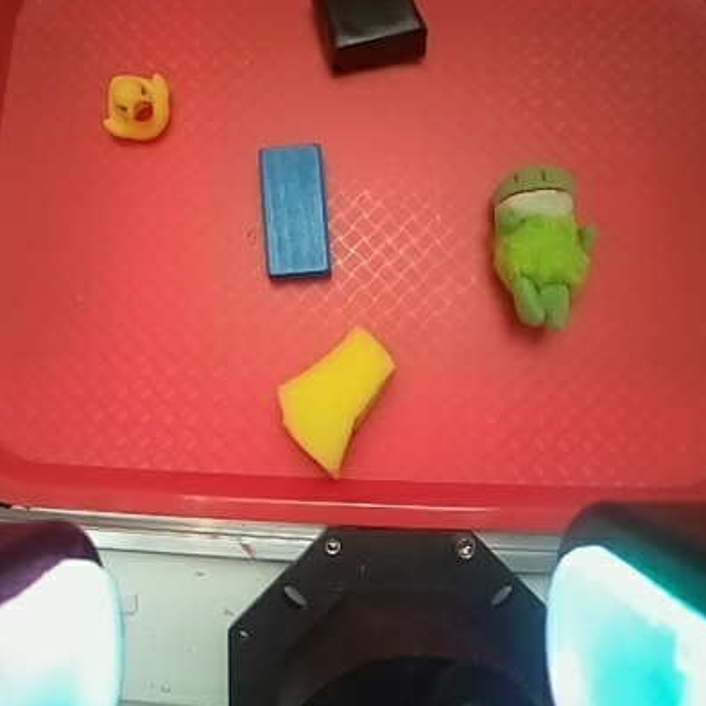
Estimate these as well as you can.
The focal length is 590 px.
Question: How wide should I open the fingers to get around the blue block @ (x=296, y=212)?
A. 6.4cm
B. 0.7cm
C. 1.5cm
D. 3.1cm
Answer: D.

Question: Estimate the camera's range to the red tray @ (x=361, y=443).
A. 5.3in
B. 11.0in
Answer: B.

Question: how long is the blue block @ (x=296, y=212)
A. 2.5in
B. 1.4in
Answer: A.

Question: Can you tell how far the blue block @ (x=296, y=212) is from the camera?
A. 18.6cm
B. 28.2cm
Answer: B.

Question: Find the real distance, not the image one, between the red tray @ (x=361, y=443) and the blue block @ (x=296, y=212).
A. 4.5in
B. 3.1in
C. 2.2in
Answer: A.

